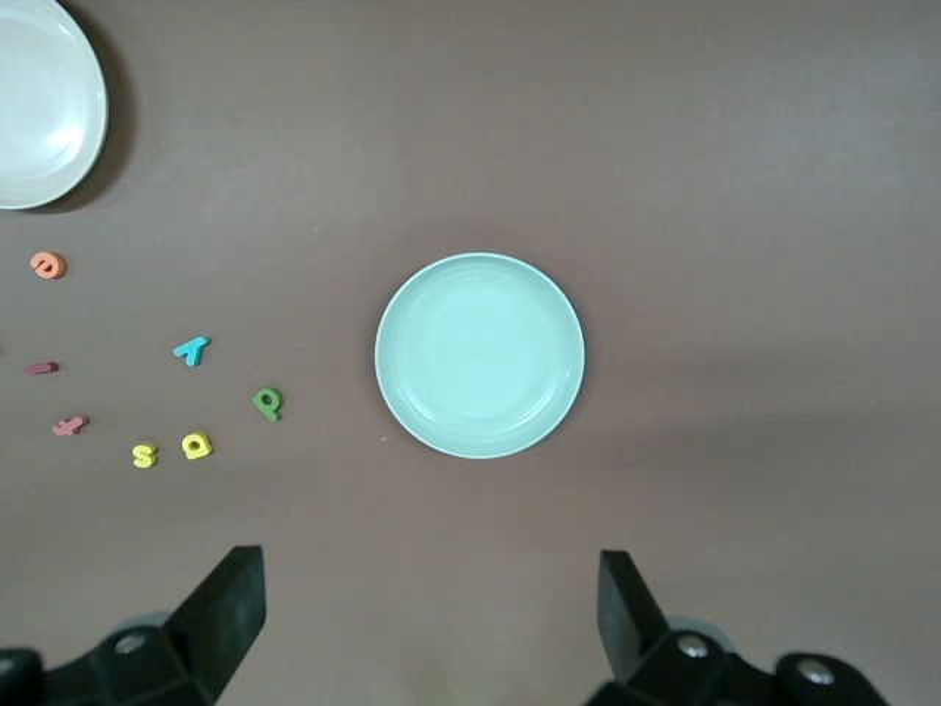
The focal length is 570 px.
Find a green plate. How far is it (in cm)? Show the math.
Position in the image: (478, 355)
Edges: (375, 355), (585, 355)
Size in pixels = 585 - 375 = 210 px
True size ~ 20.0 cm
Distance from the camera = focal length * true size / size in pixels = 570 * 20.0 / 210 = 54.3 cm
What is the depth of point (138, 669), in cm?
9.8
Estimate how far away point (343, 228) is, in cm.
54.2
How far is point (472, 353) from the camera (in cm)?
55.9
